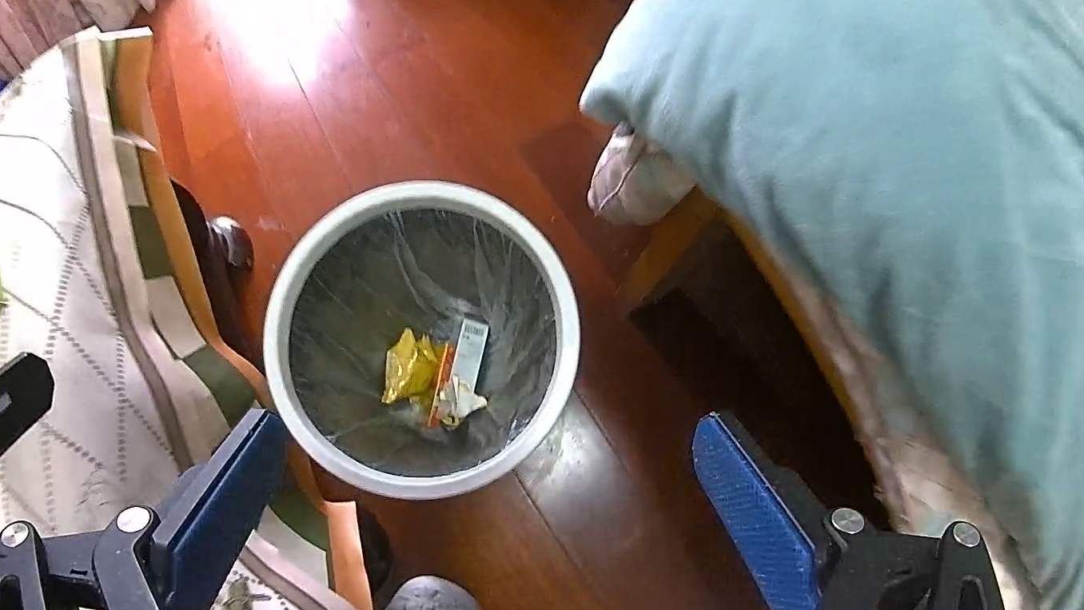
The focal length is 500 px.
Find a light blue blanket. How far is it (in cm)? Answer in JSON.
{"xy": [881, 70], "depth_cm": 13.1}
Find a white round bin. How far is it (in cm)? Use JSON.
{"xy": [388, 208], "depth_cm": 40.8}
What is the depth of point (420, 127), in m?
0.763
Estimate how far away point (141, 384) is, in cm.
26.3
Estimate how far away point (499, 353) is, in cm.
55.9
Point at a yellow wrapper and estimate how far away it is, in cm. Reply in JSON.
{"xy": [414, 359], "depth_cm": 54.9}
